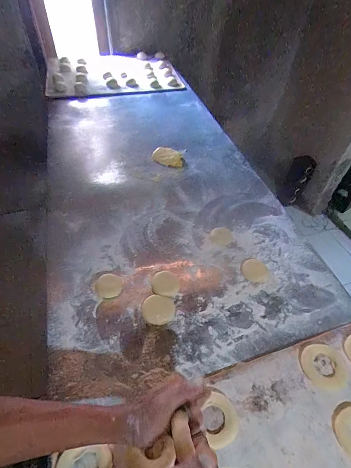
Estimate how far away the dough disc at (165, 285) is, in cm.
58.6
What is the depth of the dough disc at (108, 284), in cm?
57.7
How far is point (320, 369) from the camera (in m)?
0.48
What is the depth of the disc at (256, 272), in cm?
62.3
